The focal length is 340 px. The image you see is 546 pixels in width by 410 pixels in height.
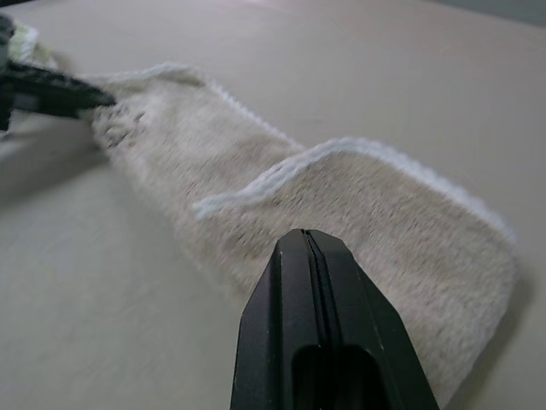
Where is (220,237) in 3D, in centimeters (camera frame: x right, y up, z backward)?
(-2.0, -1.4, -14.0)

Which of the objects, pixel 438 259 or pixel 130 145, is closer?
pixel 438 259

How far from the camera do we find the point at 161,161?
8.00 inches

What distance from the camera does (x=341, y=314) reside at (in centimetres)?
6.2

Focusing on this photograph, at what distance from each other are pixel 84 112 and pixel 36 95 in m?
0.033

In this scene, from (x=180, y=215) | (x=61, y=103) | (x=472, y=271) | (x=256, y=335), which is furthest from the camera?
(x=61, y=103)

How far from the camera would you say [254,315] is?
0.066 meters

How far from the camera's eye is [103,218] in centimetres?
21.8

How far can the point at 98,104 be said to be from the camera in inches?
10.43

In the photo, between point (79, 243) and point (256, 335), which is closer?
point (256, 335)

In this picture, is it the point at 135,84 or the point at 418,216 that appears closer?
the point at 418,216

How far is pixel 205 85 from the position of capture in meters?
0.282

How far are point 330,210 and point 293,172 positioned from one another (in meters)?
0.026

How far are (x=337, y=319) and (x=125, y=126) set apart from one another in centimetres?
22.3

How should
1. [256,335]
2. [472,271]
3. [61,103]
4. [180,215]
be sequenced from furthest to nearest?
[61,103]
[180,215]
[472,271]
[256,335]

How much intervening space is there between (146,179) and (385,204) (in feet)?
0.437

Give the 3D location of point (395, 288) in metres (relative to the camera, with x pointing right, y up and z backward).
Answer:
(0.043, -0.029, -0.115)

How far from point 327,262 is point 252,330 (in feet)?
0.074

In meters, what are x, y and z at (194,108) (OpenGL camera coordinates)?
(-0.056, 0.072, -0.251)

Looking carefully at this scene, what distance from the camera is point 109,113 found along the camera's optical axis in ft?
0.866

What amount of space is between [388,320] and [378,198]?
0.285ft

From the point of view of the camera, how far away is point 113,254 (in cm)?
19.7

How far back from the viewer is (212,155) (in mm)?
199
